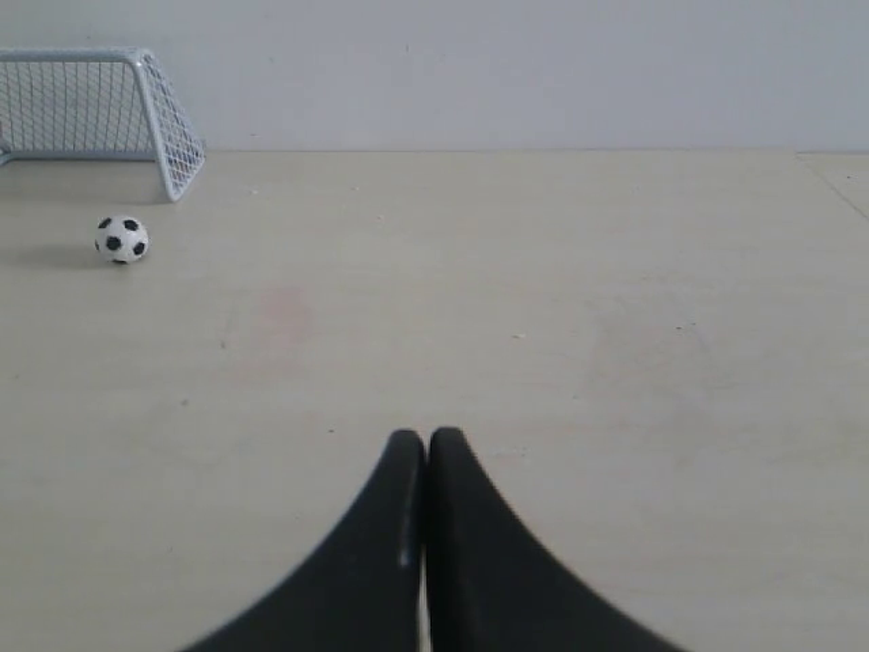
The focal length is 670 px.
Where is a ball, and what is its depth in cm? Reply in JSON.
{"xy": [122, 238], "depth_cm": 48.3}
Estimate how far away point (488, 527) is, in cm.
8.4
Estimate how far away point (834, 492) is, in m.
0.324
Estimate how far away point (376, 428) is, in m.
0.356
